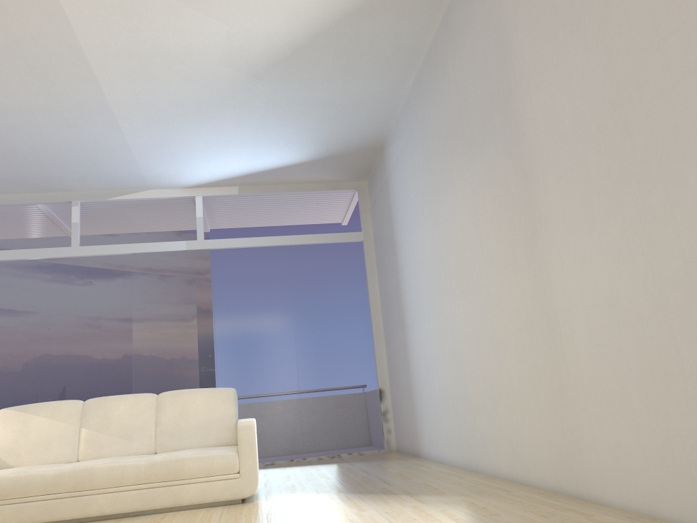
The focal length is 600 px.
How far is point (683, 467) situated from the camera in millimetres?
2388

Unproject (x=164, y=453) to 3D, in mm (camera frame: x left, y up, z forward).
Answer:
(1341, -1401, 4396)

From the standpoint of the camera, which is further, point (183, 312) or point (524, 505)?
point (183, 312)

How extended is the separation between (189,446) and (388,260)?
3.40 metres

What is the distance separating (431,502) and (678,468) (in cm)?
148

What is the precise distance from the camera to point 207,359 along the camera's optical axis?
7.49 meters

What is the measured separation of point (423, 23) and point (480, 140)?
4.47 ft

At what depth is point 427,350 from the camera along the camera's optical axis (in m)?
5.88

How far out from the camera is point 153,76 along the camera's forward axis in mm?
5349

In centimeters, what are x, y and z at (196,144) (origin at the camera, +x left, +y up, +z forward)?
(169, 131, 672)

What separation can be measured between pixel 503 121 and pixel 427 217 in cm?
183

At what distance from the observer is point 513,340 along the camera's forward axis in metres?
3.90

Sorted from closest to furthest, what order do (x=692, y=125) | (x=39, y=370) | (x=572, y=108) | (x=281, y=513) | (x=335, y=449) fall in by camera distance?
(x=692, y=125) < (x=572, y=108) < (x=281, y=513) < (x=335, y=449) < (x=39, y=370)

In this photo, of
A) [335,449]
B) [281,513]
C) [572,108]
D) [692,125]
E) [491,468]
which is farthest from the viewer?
[335,449]

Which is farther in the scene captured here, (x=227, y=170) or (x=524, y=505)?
(x=227, y=170)

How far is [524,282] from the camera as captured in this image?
3.69 meters

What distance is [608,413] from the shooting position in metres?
2.88

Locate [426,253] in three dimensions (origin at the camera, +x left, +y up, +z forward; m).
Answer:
(-0.74, 0.07, 5.71)

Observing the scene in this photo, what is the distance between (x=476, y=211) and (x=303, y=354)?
3.92 m

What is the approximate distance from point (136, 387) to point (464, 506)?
5.13 m

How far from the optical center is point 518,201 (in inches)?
146

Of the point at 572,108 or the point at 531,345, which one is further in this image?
the point at 531,345

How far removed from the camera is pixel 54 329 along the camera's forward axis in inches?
473
